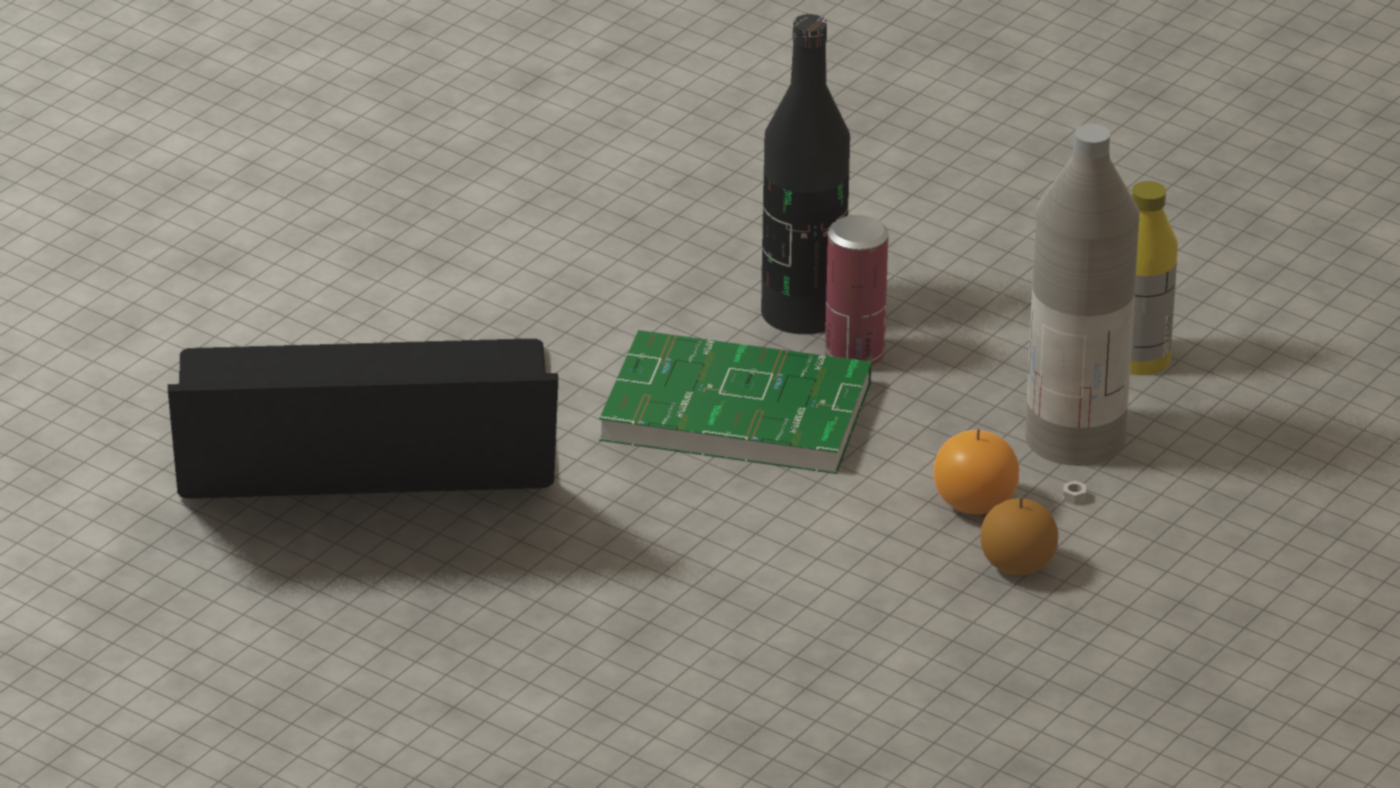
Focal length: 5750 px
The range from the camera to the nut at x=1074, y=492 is 4.93 m.
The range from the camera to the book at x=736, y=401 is 5.02 m.
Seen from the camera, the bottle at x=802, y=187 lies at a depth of 5.06 m.
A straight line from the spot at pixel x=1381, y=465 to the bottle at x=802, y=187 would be 0.56 m long.
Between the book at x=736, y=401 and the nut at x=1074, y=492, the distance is 0.31 m.
